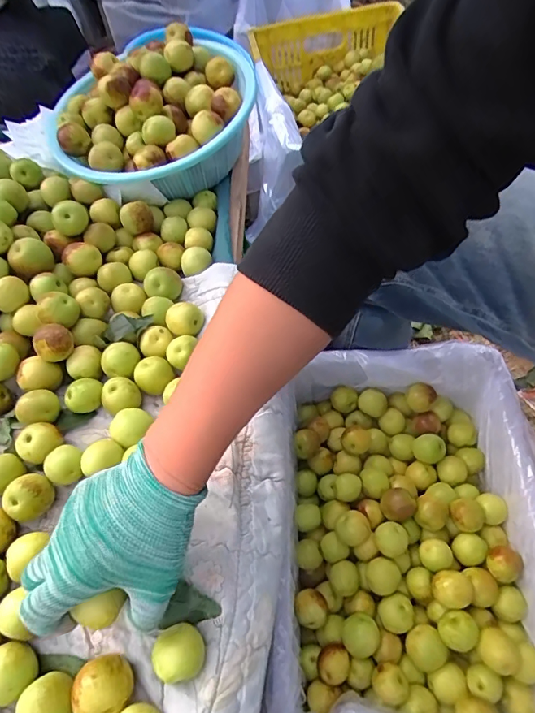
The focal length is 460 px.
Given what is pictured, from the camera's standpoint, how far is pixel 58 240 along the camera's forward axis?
1.710ft

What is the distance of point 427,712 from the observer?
0.45 m

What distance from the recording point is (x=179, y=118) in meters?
0.59

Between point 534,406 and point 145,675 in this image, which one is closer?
point 145,675

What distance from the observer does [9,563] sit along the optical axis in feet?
1.17

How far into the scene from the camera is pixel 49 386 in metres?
0.45

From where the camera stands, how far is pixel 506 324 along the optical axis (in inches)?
16.56

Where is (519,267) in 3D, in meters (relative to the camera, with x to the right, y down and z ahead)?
(0.215, -0.076, 0.394)

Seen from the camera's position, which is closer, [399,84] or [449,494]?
[399,84]

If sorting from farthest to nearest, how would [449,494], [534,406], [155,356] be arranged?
1. [534,406]
2. [449,494]
3. [155,356]

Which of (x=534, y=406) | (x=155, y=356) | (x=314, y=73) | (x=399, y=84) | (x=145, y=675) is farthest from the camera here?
(x=314, y=73)

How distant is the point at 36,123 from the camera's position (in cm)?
61.6

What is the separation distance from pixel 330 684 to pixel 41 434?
1.225 feet

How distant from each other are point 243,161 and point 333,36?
0.77 metres

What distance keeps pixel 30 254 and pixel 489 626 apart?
24.56 inches

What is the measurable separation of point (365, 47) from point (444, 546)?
3.772 ft

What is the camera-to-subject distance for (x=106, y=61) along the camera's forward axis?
0.62m

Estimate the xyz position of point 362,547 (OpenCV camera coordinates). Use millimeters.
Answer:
(108, 218, 526)

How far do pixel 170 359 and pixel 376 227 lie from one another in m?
0.26

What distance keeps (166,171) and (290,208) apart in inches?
11.49

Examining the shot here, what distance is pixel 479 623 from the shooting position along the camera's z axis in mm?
489

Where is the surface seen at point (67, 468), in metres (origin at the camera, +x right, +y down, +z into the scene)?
(-0.170, 0.096, 0.392)

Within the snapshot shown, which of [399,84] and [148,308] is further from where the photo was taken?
[148,308]
